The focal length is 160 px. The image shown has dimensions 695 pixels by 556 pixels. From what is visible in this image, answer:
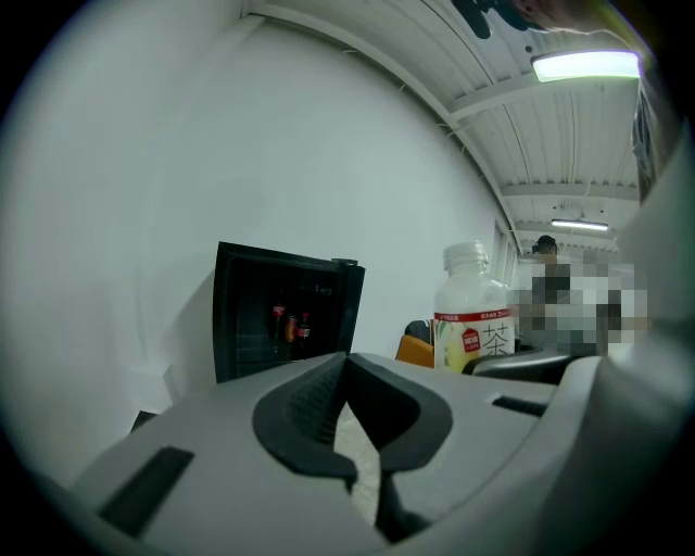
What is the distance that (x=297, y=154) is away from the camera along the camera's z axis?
698 mm

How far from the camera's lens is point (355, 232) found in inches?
37.12

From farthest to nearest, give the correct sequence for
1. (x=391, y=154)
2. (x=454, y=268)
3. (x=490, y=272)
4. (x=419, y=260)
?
1. (x=490, y=272)
2. (x=419, y=260)
3. (x=391, y=154)
4. (x=454, y=268)

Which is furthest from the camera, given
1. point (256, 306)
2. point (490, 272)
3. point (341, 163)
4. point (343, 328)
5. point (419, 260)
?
point (490, 272)

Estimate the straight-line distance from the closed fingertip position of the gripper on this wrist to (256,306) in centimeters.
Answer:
65.4

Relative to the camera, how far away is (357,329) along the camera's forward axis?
3.508 ft

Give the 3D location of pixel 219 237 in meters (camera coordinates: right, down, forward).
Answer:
(-0.549, -0.170, 0.592)

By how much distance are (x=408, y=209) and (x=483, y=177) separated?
2028mm

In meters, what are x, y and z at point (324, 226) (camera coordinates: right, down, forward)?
(-0.124, -0.266, 0.839)

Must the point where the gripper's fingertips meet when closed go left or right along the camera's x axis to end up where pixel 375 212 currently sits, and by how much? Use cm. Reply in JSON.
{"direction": "right", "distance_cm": 16.7}

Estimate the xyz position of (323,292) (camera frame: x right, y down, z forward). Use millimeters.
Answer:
(-81, 52, 533)

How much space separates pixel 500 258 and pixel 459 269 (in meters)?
4.09

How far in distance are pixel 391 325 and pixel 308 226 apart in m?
0.94

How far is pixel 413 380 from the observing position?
0.06m

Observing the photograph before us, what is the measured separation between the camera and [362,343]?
1109 mm

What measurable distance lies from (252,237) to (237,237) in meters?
0.07

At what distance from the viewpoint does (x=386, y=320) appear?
119.1 centimetres

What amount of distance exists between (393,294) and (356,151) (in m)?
1.00

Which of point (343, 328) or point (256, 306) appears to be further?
point (256, 306)

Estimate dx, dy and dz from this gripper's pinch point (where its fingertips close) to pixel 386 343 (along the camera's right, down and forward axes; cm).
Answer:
(29.9, 48.4, 113.1)

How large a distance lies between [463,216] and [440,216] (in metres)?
0.55

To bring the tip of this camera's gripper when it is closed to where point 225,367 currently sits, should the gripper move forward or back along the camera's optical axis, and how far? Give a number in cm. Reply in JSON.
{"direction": "forward", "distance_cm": 23.4}

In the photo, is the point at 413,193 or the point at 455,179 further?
the point at 455,179

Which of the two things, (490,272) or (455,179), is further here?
(490,272)

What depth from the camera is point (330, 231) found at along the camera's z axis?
86.3cm

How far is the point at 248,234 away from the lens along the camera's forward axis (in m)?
0.65

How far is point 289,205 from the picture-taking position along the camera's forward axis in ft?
2.39
